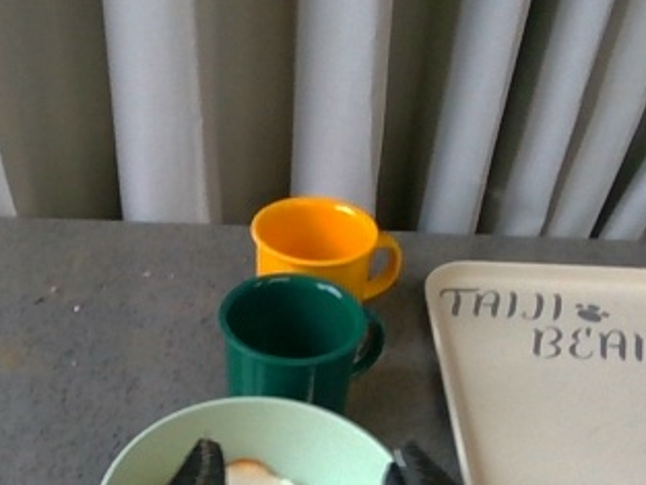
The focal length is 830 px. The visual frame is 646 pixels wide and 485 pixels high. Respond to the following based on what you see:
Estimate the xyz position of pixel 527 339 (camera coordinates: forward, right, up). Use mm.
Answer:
(529, 126, -61)

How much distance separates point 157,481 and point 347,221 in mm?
227

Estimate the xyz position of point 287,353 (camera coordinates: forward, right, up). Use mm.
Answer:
(453, -20, -62)

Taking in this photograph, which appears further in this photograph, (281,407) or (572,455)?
(572,455)

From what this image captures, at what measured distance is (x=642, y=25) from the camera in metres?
0.539

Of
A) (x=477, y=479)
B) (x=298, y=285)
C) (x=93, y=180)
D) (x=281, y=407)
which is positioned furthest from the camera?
(x=93, y=180)

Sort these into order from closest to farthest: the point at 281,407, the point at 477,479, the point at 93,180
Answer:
the point at 281,407, the point at 477,479, the point at 93,180

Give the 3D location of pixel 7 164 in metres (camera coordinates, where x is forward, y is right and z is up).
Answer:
(0.577, -0.228, 0.057)

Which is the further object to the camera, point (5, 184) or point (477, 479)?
point (5, 184)

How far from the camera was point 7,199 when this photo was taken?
1.952ft

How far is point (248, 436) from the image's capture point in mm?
378

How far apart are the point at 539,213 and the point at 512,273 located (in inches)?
2.74

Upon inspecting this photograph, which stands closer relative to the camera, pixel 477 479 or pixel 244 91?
pixel 477 479

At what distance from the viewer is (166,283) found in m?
0.551

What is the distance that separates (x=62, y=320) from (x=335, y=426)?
8.73 inches

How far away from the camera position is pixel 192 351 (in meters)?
0.490

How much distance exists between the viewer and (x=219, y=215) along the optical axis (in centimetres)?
62.6

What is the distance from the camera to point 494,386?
1.596ft

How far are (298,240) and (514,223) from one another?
7.74 inches

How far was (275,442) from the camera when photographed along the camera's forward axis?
0.380 metres

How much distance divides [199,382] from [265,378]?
0.284ft

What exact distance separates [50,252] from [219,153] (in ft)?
0.465

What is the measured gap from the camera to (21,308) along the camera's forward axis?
51.5 cm
